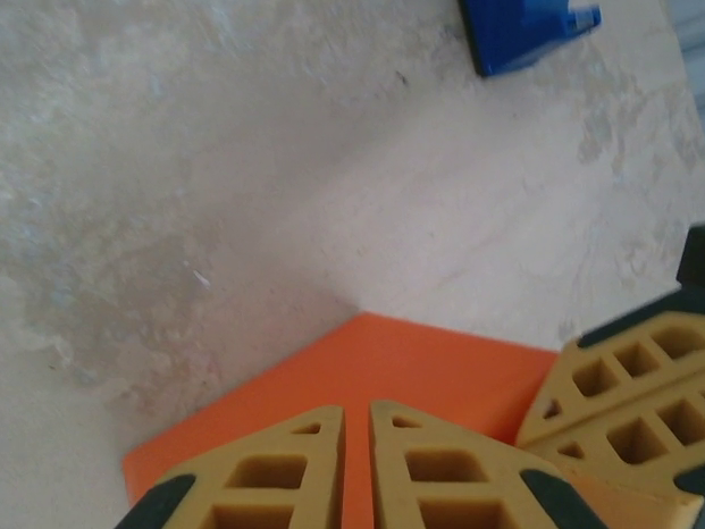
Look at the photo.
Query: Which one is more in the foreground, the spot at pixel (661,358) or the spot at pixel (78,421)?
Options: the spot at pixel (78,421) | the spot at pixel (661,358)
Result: the spot at pixel (661,358)
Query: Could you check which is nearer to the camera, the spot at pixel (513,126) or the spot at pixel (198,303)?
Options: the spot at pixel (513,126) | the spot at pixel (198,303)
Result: the spot at pixel (198,303)
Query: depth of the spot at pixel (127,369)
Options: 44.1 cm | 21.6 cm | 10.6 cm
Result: 21.6 cm
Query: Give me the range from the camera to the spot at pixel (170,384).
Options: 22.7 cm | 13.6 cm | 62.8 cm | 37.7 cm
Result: 22.7 cm
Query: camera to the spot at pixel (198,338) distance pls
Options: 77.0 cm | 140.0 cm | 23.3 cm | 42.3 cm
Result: 23.3 cm
